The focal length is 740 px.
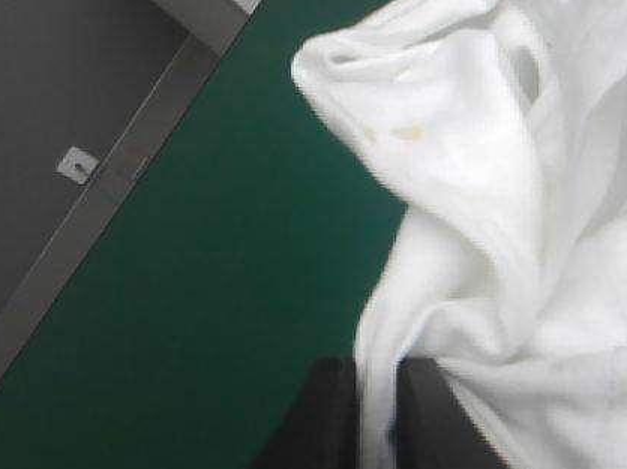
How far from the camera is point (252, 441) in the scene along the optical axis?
46.6 centimetres

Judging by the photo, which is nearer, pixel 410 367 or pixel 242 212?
pixel 410 367

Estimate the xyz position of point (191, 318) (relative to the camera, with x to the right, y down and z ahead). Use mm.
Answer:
(-90, 62, 561)

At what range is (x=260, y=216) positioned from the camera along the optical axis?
0.565m

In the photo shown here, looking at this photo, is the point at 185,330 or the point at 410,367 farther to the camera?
the point at 185,330

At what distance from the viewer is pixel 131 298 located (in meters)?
0.623

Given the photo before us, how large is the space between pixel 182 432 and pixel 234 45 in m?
0.370

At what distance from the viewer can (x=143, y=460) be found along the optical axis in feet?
1.717

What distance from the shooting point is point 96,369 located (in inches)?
23.92

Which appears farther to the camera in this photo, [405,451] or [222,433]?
[222,433]

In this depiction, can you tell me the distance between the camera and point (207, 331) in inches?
21.35

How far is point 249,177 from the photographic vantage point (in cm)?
59.7

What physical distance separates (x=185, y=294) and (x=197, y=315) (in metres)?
0.028

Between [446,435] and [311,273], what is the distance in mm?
409

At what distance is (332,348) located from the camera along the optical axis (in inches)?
18.05

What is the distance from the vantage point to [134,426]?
54.6cm

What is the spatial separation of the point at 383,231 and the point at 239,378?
13.7 cm

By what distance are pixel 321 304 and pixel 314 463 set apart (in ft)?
1.296

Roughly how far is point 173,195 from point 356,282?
0.246 m

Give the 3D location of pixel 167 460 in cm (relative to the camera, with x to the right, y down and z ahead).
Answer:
(-9.7, 15.1, 50.8)

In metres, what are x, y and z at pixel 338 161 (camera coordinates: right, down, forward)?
(0.018, -0.054, 0.537)
